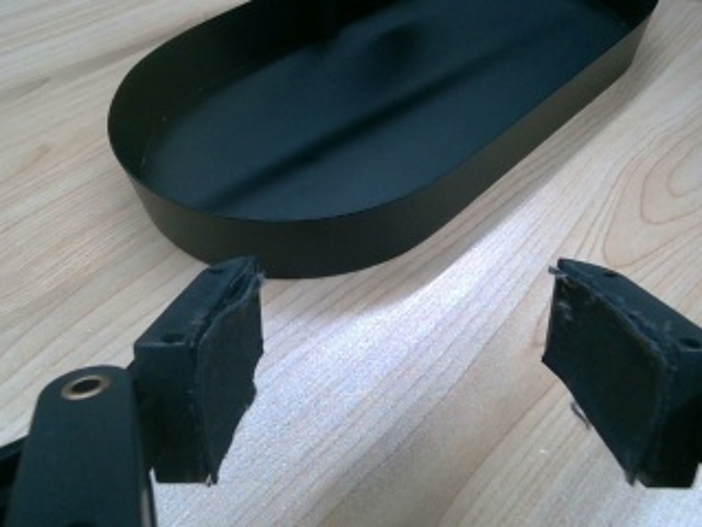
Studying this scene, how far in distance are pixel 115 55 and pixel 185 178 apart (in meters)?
0.132

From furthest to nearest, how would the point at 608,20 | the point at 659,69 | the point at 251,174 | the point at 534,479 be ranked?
the point at 608,20 → the point at 659,69 → the point at 251,174 → the point at 534,479

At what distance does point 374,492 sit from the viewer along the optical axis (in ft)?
0.418

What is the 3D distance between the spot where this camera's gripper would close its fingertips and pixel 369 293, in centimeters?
5.4

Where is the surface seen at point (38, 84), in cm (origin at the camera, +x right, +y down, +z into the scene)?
(-17.3, -9.9, 26.5)

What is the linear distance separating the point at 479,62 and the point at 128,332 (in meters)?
0.215

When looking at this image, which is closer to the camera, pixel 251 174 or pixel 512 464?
pixel 512 464

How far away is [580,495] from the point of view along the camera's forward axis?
12.4 cm

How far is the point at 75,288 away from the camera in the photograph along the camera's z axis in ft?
0.575

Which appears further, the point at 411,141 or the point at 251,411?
the point at 411,141

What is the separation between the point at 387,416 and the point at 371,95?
162 millimetres

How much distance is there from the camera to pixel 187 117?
233 millimetres

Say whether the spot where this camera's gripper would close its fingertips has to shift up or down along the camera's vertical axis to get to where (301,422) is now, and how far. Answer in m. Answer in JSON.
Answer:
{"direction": "down", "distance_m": 0.039}

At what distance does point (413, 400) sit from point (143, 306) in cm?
9.9

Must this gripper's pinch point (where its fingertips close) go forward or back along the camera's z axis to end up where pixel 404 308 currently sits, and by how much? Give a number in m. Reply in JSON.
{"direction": "forward", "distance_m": 0.050}

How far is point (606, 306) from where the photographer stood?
79 mm

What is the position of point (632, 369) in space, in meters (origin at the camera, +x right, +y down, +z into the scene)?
(0.044, 0.016, 0.072)

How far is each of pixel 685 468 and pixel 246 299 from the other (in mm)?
75

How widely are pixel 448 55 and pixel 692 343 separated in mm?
230

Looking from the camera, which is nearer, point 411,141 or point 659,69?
point 411,141

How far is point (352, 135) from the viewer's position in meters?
0.219

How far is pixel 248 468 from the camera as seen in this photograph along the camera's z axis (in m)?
0.133

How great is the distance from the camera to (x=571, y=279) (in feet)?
0.292

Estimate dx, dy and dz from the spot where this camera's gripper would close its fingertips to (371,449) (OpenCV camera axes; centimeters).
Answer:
(-0.6, 4.5, 2.1)

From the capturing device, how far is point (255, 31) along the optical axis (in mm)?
249

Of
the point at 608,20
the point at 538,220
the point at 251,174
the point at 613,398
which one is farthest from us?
the point at 608,20

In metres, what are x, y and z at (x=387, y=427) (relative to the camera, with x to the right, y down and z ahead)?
(0.011, 0.048, 0.138)
